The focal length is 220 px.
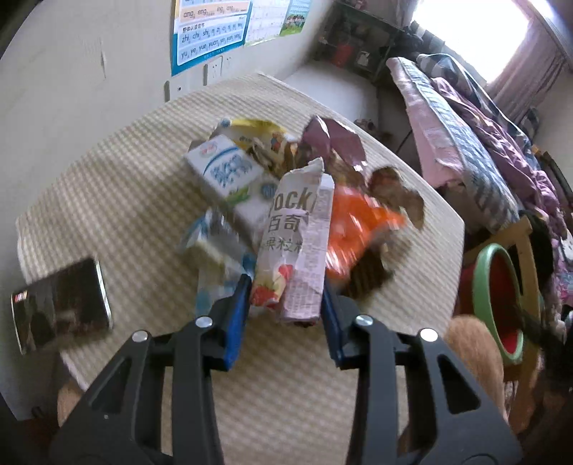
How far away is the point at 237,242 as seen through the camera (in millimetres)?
174

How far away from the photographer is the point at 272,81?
1.252ft

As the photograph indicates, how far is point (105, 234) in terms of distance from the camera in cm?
17.2

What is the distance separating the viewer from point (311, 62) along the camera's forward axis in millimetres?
1656

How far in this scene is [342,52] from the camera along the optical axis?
1686 mm

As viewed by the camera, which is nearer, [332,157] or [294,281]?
[294,281]

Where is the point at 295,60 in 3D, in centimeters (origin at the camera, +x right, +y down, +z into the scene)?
(8.2, -124.1, 133.2)

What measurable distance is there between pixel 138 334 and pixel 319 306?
0.08 meters

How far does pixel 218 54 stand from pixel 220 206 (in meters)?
0.68

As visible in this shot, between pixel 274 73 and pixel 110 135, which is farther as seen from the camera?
pixel 274 73

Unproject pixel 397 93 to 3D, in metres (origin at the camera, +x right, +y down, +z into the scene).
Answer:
(0.937, -1.092, 1.424)

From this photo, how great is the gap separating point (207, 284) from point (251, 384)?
0.309 ft

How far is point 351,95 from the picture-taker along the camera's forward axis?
146.0 centimetres

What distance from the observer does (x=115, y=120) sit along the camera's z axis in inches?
13.08

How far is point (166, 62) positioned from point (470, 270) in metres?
0.81

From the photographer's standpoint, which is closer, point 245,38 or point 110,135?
point 110,135

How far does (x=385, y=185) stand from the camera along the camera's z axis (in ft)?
0.81
